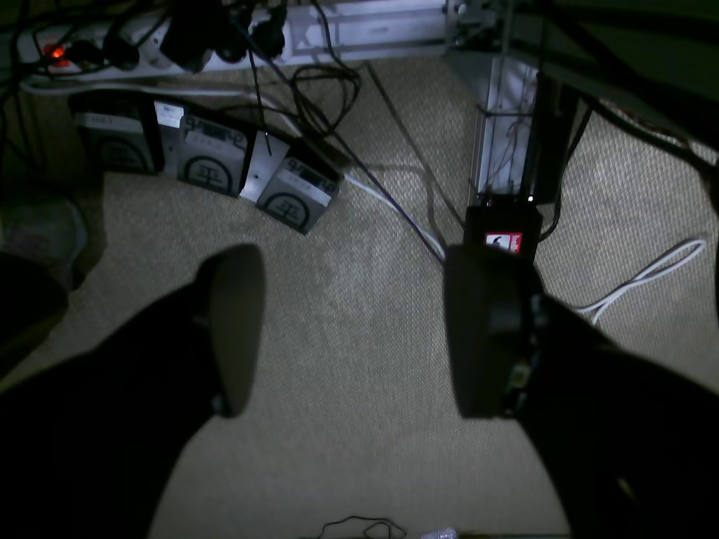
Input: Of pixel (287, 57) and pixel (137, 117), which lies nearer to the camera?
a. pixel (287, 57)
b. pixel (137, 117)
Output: a. pixel (287, 57)
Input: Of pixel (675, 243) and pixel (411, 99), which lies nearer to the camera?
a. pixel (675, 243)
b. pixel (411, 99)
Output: b. pixel (411, 99)
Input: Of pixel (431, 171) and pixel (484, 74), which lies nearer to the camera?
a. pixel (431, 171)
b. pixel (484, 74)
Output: b. pixel (484, 74)
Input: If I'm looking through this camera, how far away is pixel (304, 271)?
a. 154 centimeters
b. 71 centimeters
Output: b. 71 centimeters
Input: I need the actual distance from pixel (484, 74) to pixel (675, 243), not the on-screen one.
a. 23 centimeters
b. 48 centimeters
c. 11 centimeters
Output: b. 48 centimeters
